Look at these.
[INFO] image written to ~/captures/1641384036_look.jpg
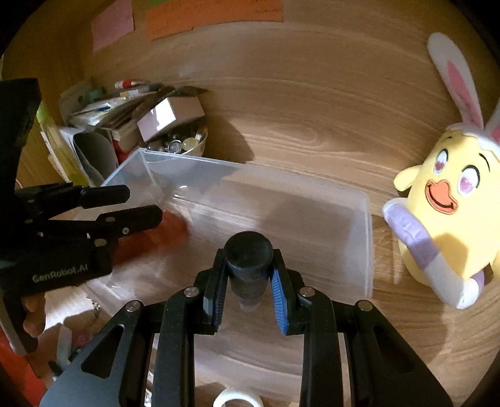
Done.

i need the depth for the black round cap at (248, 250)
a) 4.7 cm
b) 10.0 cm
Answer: b)
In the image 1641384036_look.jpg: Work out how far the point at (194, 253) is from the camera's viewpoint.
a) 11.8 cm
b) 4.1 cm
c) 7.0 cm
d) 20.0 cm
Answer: d)
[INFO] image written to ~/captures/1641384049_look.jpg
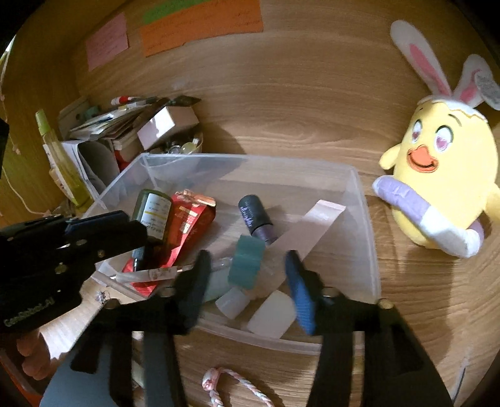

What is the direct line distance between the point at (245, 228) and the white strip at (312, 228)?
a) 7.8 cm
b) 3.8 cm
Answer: a)
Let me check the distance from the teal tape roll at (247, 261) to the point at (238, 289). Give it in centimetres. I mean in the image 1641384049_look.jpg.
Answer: 3.2 cm
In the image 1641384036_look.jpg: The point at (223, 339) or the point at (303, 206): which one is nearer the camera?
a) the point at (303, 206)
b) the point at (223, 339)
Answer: b)
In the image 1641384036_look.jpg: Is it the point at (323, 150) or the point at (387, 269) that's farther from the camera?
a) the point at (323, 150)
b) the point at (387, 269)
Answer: a)
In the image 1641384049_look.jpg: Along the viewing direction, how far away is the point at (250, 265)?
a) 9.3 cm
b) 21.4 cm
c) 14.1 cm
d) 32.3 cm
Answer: c)
